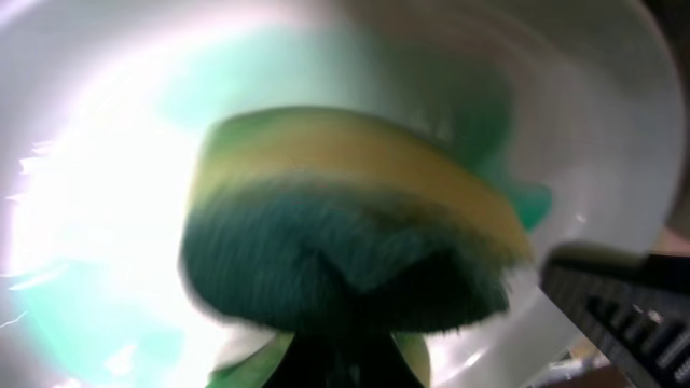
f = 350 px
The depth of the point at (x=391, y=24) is 7.9 centimetres.
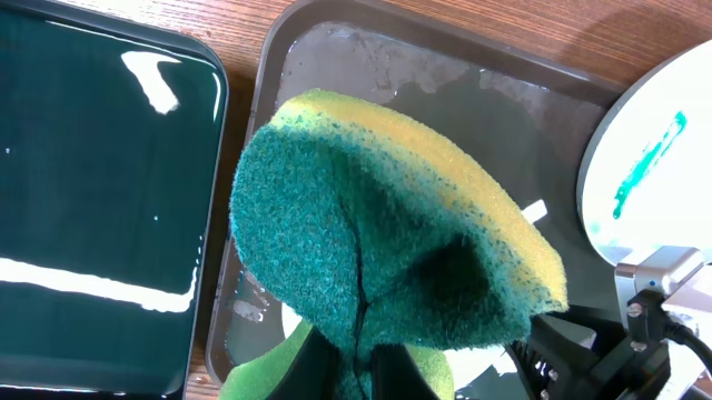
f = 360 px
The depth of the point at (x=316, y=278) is 7.6 centimetres.
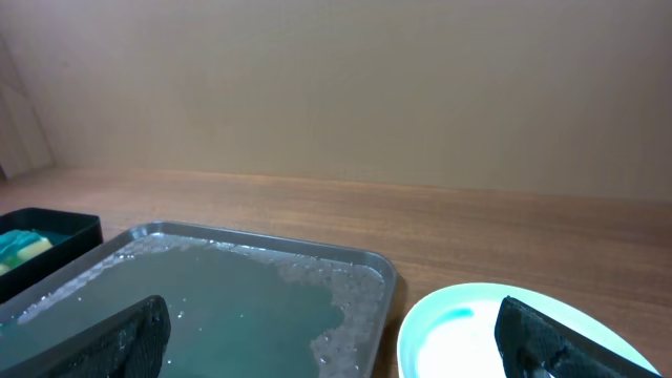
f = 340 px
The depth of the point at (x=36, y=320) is 36.2 centimetres.
